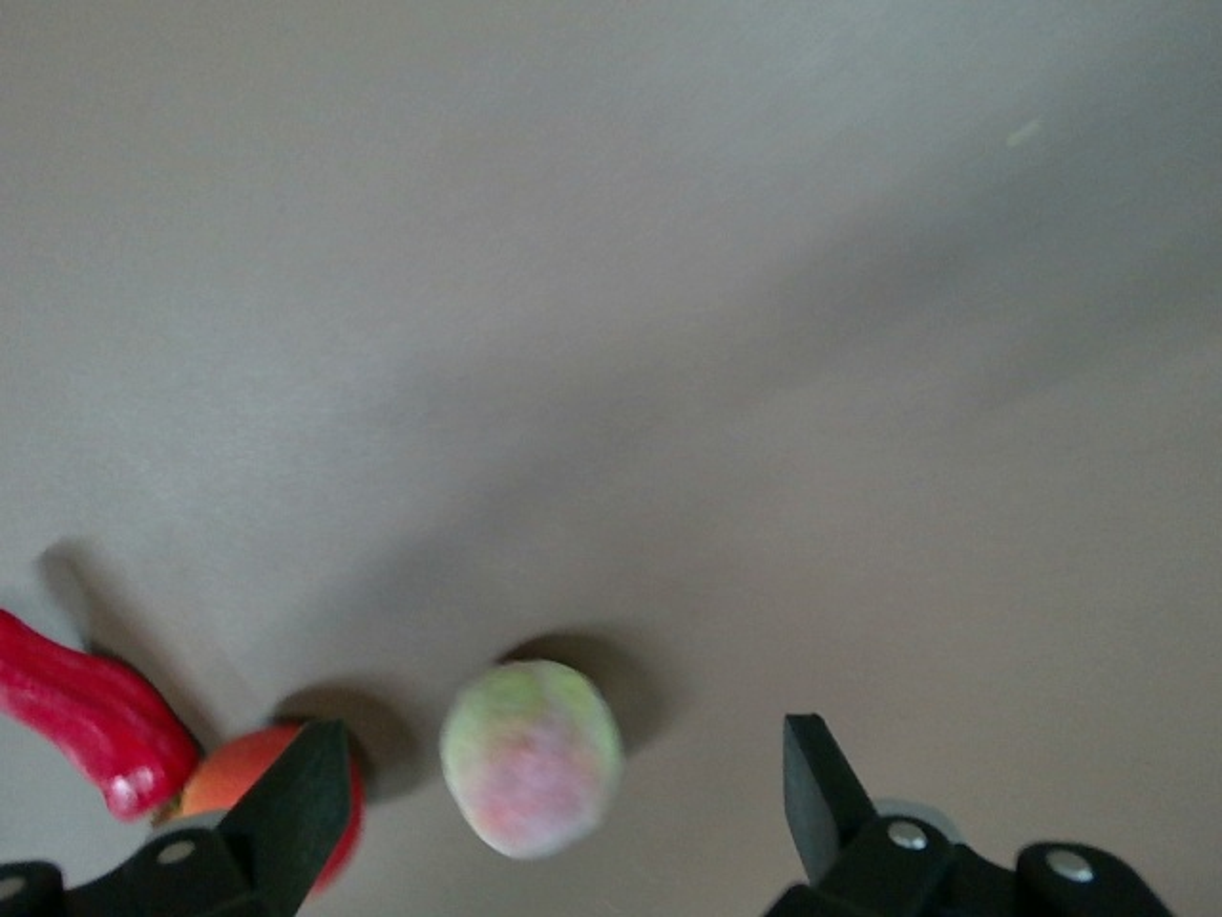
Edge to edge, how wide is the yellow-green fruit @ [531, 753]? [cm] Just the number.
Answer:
7.1
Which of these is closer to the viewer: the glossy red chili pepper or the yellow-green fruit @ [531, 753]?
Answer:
yellow-green fruit
